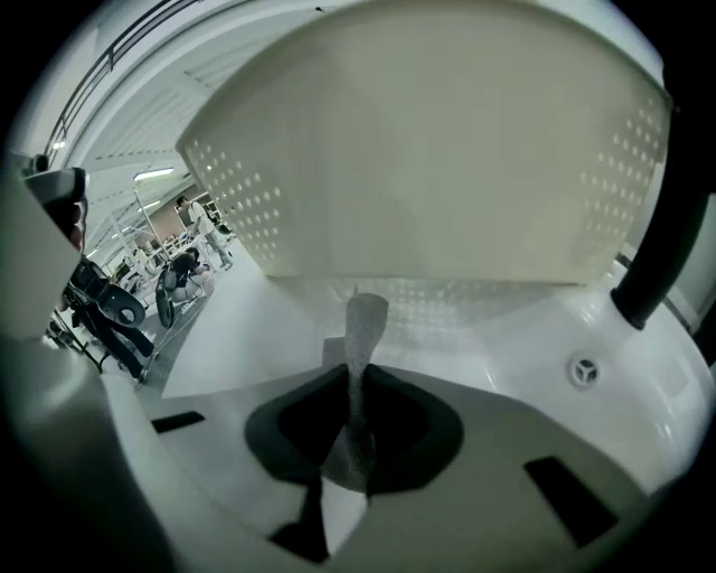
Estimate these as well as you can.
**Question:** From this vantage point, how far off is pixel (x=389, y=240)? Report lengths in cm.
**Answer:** roughly 9.3 cm

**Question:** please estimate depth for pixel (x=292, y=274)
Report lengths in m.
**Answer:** roughly 0.144 m

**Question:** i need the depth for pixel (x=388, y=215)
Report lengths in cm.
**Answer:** roughly 8.2 cm

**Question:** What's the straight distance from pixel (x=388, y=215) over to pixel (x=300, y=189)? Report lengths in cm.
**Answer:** roughly 5.0 cm

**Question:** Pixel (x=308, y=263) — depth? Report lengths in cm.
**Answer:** roughly 12.7 cm

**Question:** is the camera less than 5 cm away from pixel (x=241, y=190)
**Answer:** no

